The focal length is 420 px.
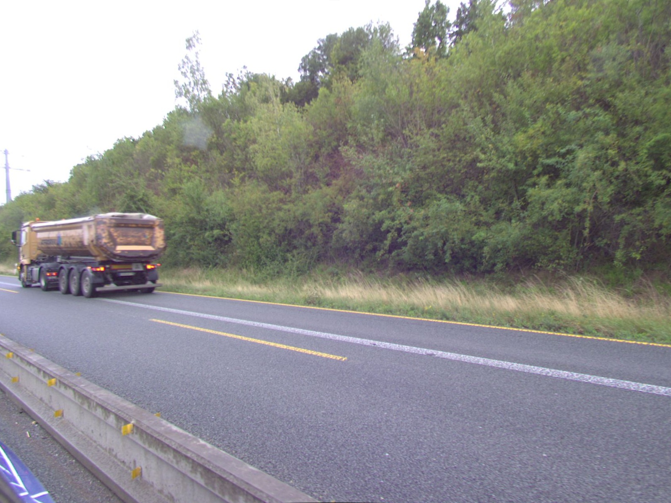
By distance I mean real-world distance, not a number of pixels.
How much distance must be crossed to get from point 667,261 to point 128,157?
47.5 metres

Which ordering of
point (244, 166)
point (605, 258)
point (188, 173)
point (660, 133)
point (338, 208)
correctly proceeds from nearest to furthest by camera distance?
point (660, 133), point (605, 258), point (338, 208), point (244, 166), point (188, 173)

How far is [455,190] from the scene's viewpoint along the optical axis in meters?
16.3

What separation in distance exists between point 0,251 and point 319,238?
57.6m

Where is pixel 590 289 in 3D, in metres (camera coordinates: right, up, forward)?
(6.26, -0.90, 10.24)

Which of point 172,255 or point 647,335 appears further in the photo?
point 172,255

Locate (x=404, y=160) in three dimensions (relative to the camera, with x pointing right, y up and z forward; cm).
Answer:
(250, 318, 1504)

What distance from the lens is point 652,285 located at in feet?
31.9

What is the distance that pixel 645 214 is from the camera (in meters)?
11.2

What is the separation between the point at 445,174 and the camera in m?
15.3

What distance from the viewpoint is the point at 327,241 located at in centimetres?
1780

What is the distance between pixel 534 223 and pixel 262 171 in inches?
601

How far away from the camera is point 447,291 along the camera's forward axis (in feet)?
35.6

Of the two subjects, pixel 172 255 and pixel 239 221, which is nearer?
pixel 172 255

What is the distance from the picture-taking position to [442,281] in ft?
43.2

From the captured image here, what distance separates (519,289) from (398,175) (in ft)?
21.8

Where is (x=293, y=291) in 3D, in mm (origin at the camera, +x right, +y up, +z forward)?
(-1456, -1331, 14488)

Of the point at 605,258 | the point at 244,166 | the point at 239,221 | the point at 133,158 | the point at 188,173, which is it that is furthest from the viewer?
the point at 133,158

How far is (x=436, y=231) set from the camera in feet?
39.3

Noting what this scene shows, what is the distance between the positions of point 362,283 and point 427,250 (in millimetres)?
2609

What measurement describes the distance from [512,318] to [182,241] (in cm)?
1109

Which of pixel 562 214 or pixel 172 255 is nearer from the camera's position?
pixel 562 214

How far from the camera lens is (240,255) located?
20036 mm
